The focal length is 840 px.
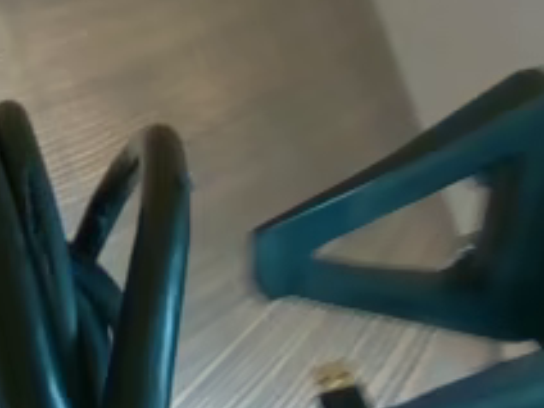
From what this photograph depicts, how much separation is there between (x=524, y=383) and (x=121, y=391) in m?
0.081

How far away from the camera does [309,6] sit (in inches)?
27.12

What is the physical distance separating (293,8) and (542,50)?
0.775 ft

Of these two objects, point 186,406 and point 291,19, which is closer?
point 186,406

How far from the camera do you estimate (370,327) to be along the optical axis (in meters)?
0.644

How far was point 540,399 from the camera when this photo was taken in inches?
5.11

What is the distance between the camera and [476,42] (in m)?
0.792

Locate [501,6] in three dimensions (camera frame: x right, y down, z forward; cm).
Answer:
(18.8, -16.5, 77.5)

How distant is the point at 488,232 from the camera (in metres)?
0.209

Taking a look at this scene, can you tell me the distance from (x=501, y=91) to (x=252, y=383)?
327mm

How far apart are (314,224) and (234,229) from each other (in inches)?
13.23

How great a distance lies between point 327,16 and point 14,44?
1.194 ft

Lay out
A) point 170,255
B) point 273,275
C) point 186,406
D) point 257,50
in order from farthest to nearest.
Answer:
1. point 257,50
2. point 186,406
3. point 273,275
4. point 170,255

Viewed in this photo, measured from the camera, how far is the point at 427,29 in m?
0.804

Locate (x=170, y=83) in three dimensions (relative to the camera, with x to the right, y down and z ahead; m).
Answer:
(-0.062, -0.071, 0.501)

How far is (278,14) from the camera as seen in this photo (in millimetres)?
643

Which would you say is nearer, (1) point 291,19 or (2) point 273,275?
(2) point 273,275

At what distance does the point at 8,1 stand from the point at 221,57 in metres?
0.181

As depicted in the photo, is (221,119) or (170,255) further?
(221,119)

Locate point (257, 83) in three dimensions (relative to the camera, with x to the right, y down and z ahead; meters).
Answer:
(-0.012, -0.081, 0.588)

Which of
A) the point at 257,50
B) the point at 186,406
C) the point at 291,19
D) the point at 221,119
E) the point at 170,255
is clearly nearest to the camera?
the point at 170,255

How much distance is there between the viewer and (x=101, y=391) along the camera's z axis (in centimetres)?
6.9

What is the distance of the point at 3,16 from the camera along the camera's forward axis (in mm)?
397
